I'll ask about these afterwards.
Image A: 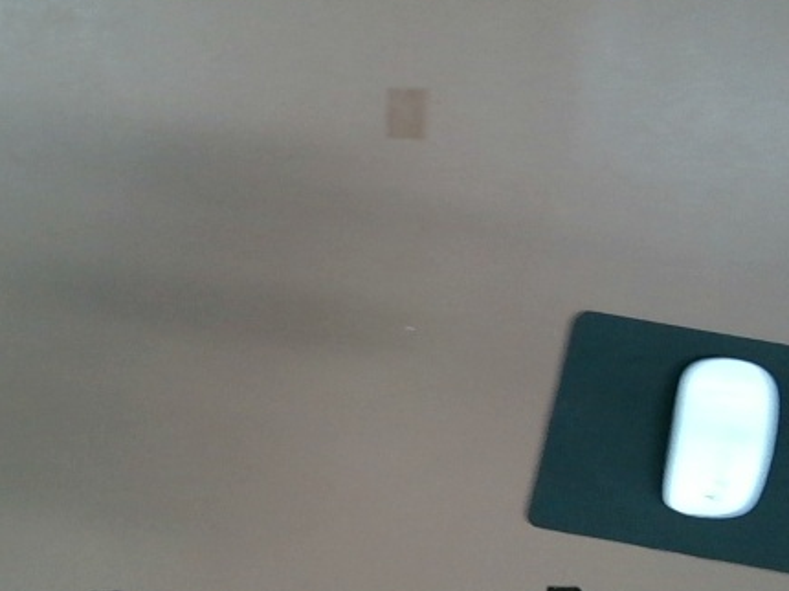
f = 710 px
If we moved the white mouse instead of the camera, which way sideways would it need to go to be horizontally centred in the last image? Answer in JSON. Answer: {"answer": "left"}
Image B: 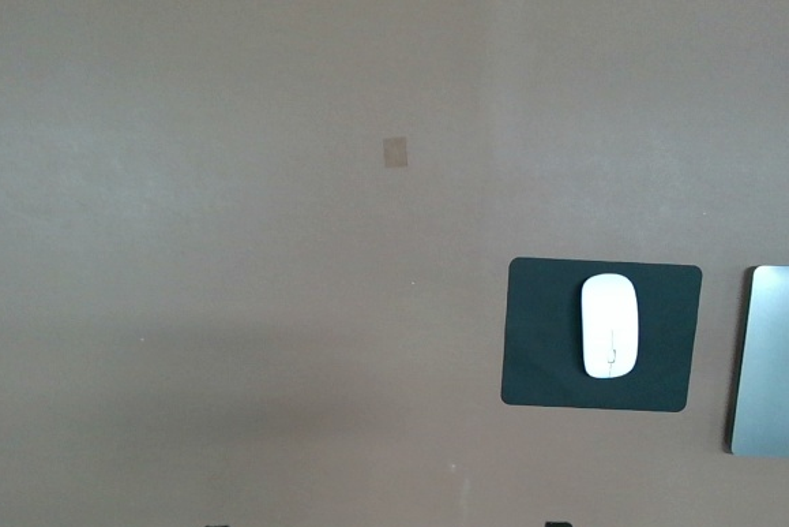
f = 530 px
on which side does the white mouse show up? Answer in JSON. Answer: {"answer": "right"}
